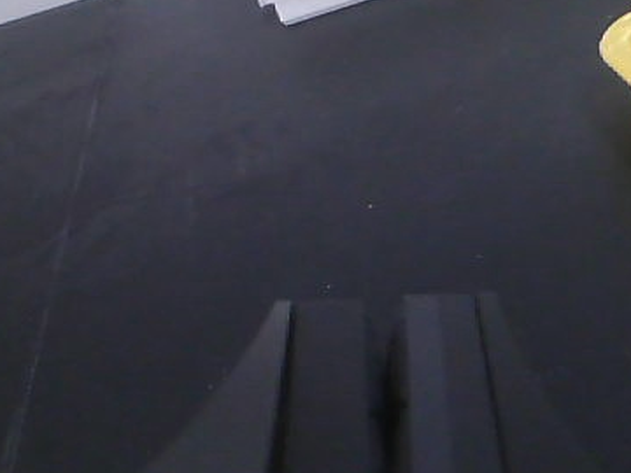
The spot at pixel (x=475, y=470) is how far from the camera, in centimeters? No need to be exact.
about 9 cm

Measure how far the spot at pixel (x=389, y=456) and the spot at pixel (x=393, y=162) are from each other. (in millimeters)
about 356 mm

